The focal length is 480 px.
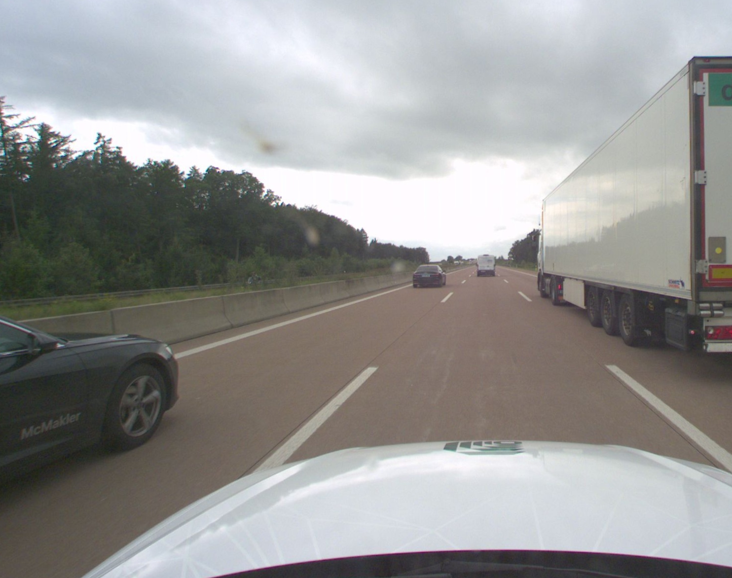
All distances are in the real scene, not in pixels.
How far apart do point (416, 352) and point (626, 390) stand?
12.8 ft

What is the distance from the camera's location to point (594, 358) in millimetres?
6992

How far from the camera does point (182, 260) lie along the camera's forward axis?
7636cm

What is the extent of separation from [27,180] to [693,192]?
97.6 m

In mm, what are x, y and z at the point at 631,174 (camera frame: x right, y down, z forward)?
(4346, -1846, 7079)

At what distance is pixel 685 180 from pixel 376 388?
4.53 meters

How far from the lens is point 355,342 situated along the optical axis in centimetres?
968

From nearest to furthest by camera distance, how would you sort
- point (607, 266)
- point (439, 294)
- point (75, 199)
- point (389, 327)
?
1. point (607, 266)
2. point (389, 327)
3. point (439, 294)
4. point (75, 199)

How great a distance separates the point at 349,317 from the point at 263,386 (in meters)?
7.94

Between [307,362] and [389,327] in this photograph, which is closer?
[307,362]

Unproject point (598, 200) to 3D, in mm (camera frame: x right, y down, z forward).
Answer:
(4828, -1816, 9151)

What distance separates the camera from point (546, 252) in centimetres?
1761

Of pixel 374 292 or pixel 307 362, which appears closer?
pixel 307 362

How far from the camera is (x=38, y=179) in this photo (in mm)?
86087

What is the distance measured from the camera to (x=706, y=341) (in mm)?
4723

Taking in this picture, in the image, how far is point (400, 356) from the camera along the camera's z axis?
8035 millimetres

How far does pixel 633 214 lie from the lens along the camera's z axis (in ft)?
23.1

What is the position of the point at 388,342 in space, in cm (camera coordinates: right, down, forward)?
(50, 103, 965)

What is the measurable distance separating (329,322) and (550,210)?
8733mm

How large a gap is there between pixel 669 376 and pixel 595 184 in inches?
204

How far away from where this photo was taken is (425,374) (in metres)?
6.68

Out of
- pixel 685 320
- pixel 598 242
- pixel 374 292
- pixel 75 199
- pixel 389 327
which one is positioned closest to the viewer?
pixel 685 320

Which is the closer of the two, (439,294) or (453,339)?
(453,339)
